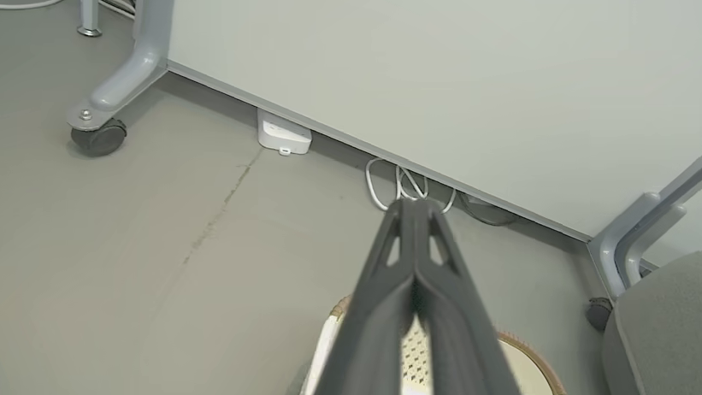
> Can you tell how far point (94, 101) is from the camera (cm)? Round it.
64
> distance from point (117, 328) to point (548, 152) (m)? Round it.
0.71
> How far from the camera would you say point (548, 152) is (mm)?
740
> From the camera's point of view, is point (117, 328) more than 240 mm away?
yes
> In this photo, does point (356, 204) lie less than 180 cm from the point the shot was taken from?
yes
